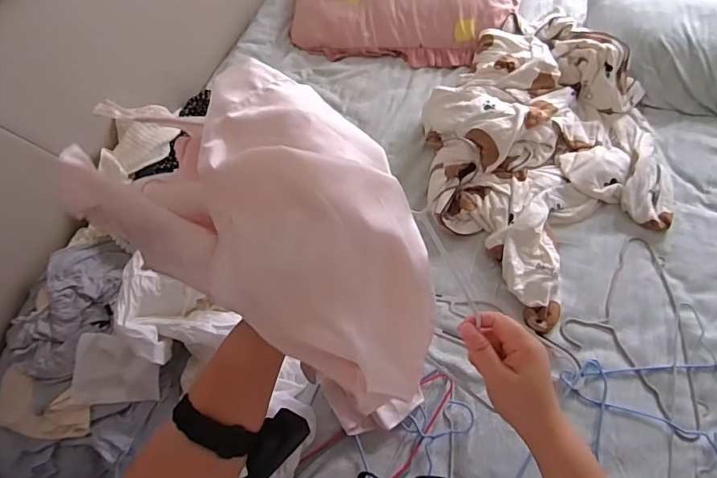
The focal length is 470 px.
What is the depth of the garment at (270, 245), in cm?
38.7
